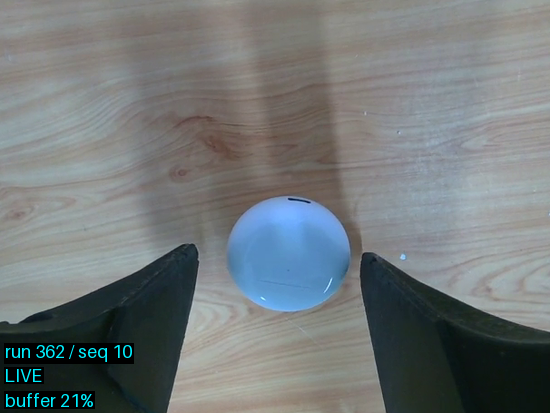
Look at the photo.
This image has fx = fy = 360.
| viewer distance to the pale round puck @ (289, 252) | 13.3 centimeters |
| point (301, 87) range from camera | 12.8 centimeters |
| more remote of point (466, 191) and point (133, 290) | point (466, 191) |
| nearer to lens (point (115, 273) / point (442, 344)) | point (442, 344) |
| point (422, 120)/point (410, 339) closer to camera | point (410, 339) |
